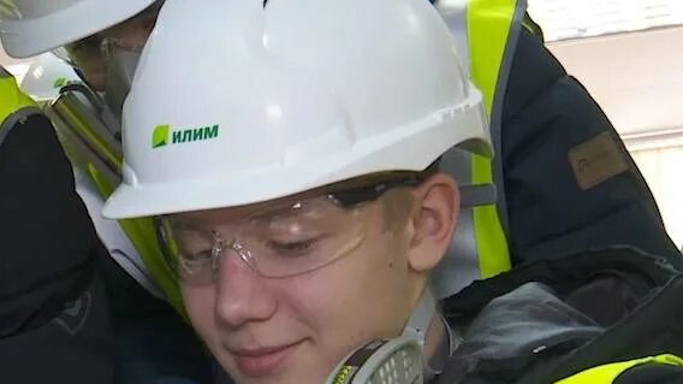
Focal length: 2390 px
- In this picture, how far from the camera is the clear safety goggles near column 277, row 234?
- 4.6 feet
